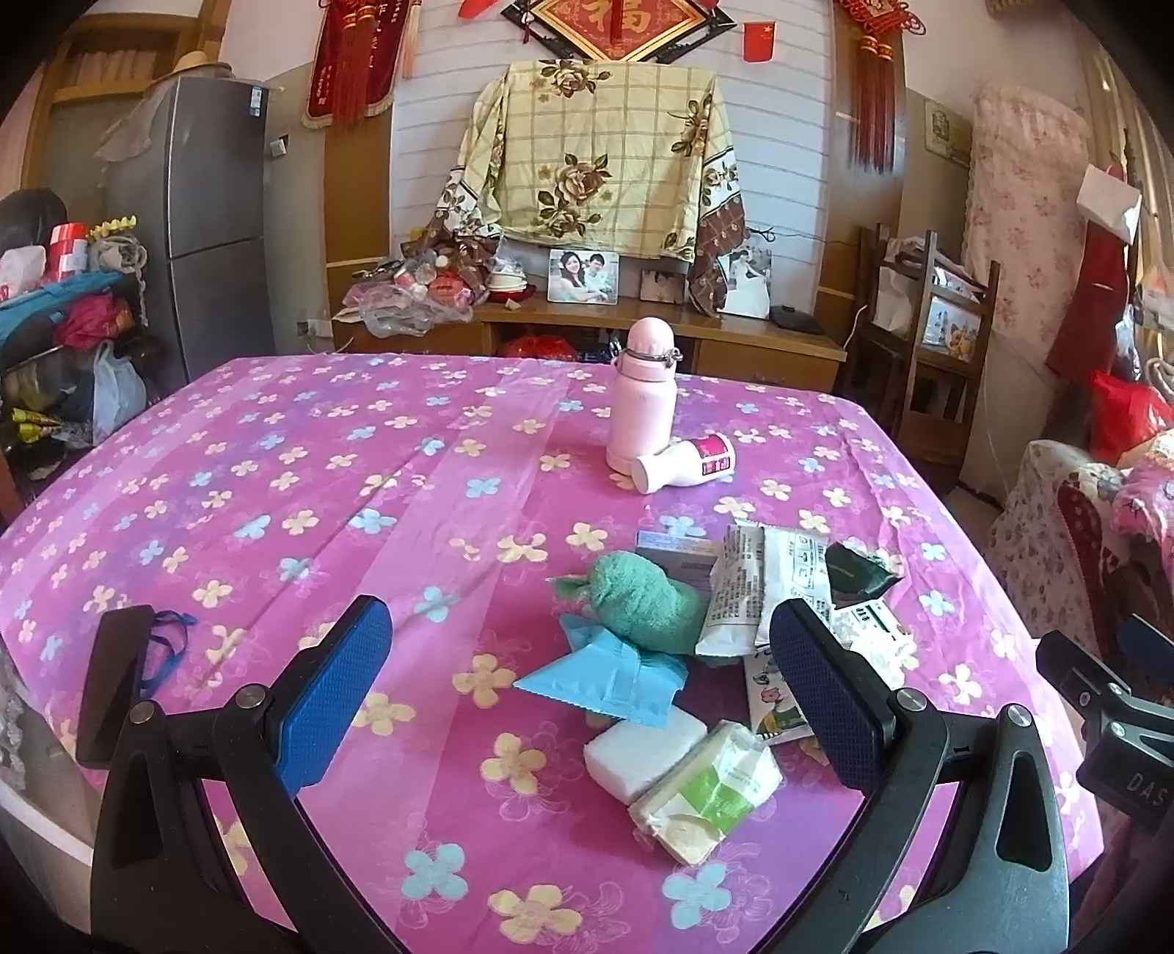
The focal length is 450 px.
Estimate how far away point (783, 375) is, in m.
1.421
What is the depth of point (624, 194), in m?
1.341
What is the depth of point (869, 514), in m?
0.448
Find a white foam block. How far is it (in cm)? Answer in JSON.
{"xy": [629, 756], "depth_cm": 20.1}
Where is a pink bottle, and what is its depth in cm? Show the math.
Position in the image: (642, 402)
Opposite edges: (635, 457), (652, 317)
Apparent size = √((652 − 635)² + (457 − 317)²) = 141 px
True size ≈ 14.6 cm
Distance = focal length × true size / apparent size = 450 × 14.6 / 141 = 46.6 cm
